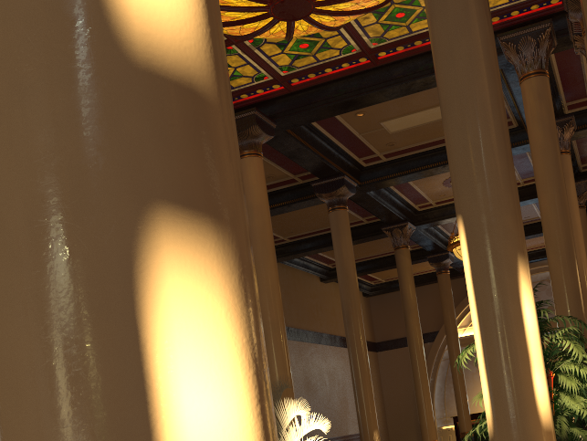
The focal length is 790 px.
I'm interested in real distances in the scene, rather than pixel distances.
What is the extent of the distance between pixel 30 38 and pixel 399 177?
14199 mm

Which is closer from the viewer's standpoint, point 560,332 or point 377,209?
point 560,332

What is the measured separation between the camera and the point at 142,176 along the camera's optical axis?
96 centimetres

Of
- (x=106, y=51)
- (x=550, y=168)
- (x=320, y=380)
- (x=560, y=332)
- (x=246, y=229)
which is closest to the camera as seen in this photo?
(x=106, y=51)

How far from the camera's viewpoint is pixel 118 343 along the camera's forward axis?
0.90m

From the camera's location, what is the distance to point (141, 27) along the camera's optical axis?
1.02 meters

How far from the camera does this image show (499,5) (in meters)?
10.1

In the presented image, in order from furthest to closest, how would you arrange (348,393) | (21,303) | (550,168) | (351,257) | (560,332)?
(348,393)
(351,257)
(550,168)
(560,332)
(21,303)

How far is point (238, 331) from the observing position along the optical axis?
38.6 inches

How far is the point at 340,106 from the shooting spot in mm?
11629

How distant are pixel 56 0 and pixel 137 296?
0.35 metres

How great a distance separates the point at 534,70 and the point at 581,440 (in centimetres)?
649

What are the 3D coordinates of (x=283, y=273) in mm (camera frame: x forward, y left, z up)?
(21156, 267, -1384)

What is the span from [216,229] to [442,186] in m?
16.3

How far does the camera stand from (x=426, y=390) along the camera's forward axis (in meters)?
17.2

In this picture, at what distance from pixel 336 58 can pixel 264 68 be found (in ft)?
3.08

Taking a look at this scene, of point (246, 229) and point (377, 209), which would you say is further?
point (377, 209)

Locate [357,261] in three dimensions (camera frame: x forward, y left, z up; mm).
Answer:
(22869, -1808, -1150)

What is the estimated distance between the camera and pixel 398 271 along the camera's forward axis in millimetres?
18076

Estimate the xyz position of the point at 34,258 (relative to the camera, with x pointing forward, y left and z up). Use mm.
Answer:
(932, 287, -46)

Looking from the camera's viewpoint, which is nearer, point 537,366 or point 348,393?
point 537,366

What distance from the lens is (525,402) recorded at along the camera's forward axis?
3915 millimetres

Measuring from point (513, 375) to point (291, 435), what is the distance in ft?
21.1
